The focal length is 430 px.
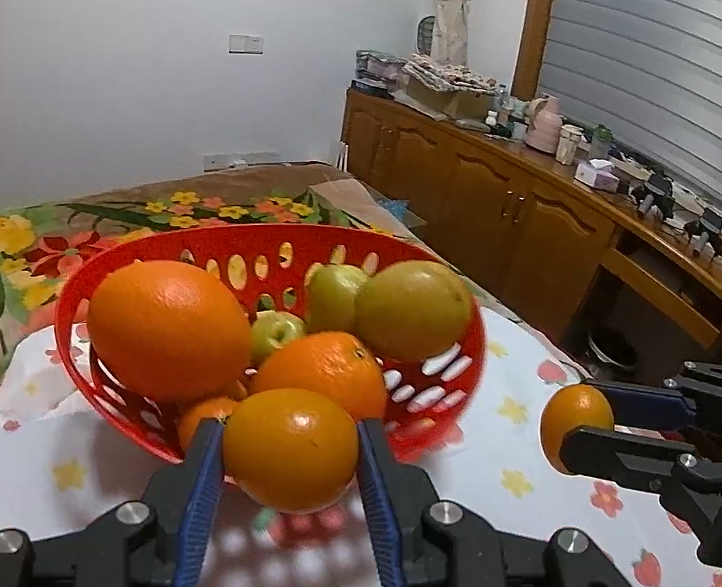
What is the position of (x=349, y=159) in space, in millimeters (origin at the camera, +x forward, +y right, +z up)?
(2272, -51, 726)

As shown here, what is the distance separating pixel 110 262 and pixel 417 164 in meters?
1.763

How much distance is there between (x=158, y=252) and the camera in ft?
0.925

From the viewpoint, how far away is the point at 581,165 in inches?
51.73

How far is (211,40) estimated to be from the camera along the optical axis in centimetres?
161.8

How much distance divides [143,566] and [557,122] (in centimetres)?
184.0

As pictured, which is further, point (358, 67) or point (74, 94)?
point (358, 67)

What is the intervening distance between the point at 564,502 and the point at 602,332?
147.1 cm

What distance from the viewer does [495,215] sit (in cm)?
157.1

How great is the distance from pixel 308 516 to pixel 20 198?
6.605ft

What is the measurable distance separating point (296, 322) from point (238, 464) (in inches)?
7.72

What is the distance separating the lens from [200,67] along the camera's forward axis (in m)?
1.666

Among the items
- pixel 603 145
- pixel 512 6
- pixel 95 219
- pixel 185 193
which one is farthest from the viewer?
pixel 512 6

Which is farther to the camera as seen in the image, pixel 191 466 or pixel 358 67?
pixel 358 67

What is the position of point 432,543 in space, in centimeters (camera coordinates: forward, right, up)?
(7.3, 1.5, -4.8)

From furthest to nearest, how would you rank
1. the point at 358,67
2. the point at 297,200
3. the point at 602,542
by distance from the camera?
the point at 358,67 > the point at 297,200 > the point at 602,542

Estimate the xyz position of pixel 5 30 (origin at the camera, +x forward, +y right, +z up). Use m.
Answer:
(1.034, -1.341, 1.106)

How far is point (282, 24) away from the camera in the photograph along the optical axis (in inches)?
68.96

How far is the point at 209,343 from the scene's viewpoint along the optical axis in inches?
7.96

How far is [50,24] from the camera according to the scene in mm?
1153

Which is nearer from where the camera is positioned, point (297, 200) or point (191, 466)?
point (191, 466)

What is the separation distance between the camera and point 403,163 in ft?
6.358

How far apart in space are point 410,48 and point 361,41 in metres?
0.336
